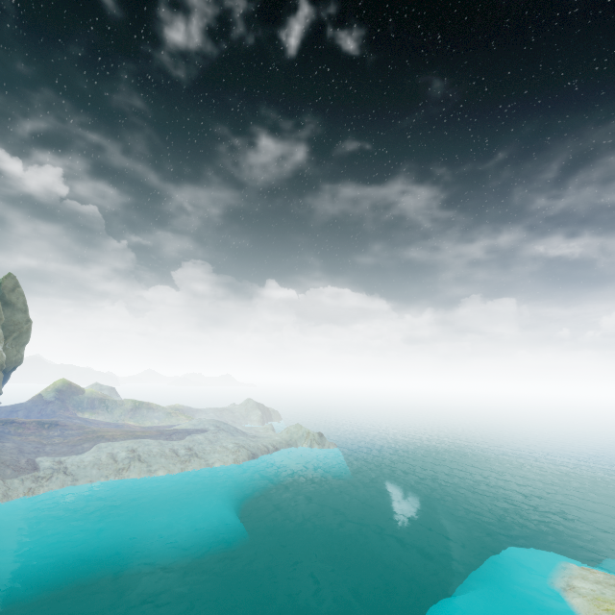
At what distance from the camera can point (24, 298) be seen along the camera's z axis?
175 ft

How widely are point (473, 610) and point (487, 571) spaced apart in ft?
22.5

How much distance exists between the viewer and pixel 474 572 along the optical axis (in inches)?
979

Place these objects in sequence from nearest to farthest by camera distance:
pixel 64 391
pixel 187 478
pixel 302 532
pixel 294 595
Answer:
pixel 294 595
pixel 187 478
pixel 302 532
pixel 64 391

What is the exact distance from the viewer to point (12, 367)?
51.7 meters

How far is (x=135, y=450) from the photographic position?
1634 inches

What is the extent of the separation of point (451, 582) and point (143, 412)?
61.1 metres

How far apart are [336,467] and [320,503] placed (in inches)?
258

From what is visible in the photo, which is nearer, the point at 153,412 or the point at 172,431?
the point at 172,431

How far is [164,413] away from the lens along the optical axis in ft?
224

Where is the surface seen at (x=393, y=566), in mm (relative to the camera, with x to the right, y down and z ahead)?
(10628, 32003, 38000)

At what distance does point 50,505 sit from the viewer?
30781 mm

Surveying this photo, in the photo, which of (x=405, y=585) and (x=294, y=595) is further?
(x=405, y=585)

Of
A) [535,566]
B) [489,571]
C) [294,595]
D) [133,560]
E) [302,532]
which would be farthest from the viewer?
[302,532]

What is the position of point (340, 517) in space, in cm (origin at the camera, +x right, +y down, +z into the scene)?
(522, 3303, 4838)

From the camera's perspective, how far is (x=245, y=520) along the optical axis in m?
39.8

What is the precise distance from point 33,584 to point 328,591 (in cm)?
2674

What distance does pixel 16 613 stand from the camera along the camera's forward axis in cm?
2228

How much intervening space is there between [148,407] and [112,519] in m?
41.1

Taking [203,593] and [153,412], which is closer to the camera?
[203,593]

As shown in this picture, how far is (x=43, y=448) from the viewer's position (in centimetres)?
3834

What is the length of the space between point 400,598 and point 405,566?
6351mm

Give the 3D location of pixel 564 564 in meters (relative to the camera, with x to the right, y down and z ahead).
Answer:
(18.89, 18.89, 22.59)
